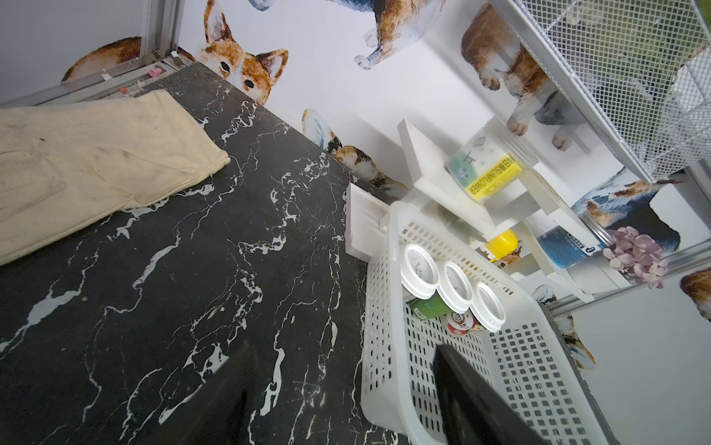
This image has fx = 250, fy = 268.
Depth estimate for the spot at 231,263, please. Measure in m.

0.269 meters

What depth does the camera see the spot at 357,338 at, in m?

0.307 meters

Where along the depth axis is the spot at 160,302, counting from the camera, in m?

0.214 meters

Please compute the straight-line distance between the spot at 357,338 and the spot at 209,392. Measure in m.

0.260 meters

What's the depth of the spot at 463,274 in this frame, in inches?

14.9 inches

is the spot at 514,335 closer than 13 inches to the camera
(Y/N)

N

